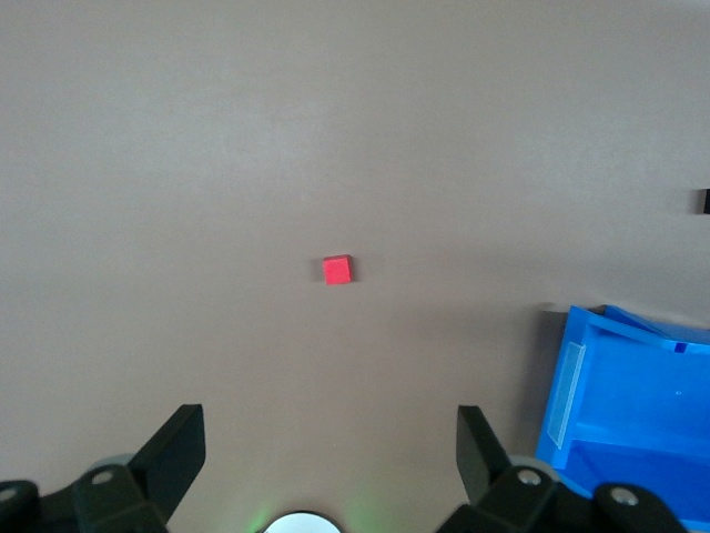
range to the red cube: 24.0 in
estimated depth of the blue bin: 25.5 in
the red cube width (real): 1.5 in
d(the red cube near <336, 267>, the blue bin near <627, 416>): 19.5 in
